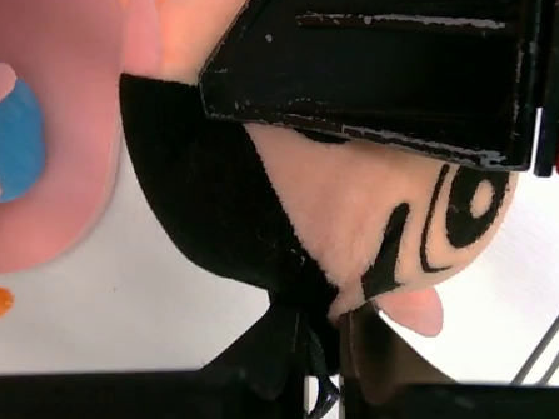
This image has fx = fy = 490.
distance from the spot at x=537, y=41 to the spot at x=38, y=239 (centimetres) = 36.4
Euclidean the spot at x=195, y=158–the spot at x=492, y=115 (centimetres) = 6.6
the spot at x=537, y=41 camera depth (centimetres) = 7.5
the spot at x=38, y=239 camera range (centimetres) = 36.5
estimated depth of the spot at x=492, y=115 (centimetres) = 8.5
